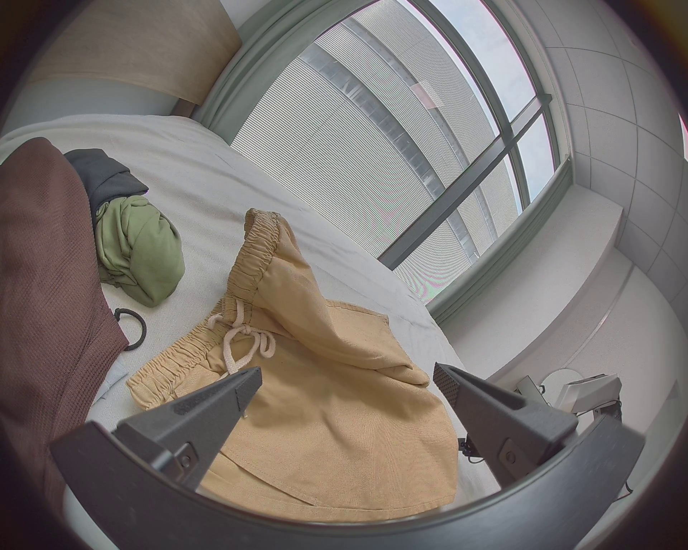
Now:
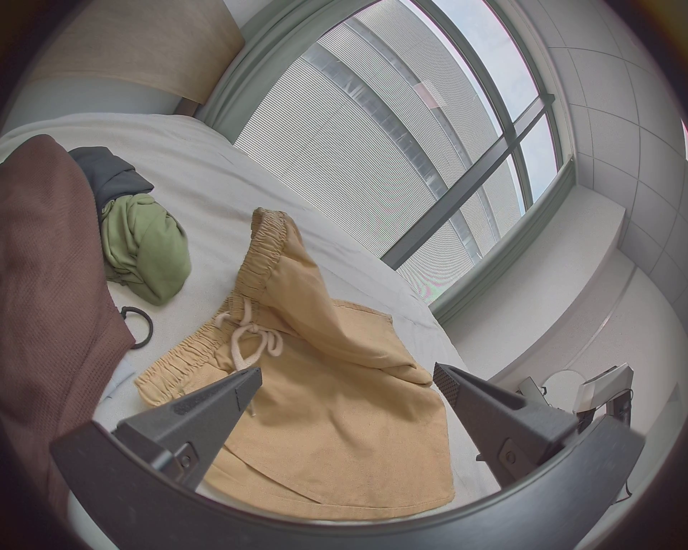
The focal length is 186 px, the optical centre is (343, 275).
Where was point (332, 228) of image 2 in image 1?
[329, 228]
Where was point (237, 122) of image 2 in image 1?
[233, 123]
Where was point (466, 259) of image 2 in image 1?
[463, 259]
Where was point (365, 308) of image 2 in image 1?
[361, 309]
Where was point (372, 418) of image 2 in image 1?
[367, 419]
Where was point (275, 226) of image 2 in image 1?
[267, 227]
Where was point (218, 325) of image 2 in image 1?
[210, 326]
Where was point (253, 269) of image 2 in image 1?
[244, 270]
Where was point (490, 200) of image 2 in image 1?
[487, 200]
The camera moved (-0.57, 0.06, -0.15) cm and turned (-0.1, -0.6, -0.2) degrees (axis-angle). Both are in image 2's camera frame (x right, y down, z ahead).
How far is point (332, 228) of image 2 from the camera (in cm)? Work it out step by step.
Same point in image 1: (329, 228)
Lens distortion: small
Corrected for the turn = (329, 228) rotated by (0.1, 0.6, 0.2) degrees = (331, 228)
Parallax in x = 331 − 332 = -1 px, too small to triangulate
Depth ≈ 88.5 cm
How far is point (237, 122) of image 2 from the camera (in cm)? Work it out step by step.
Same point in image 1: (233, 123)
Lens distortion: too large to triangulate
Depth ≈ 69.7 cm
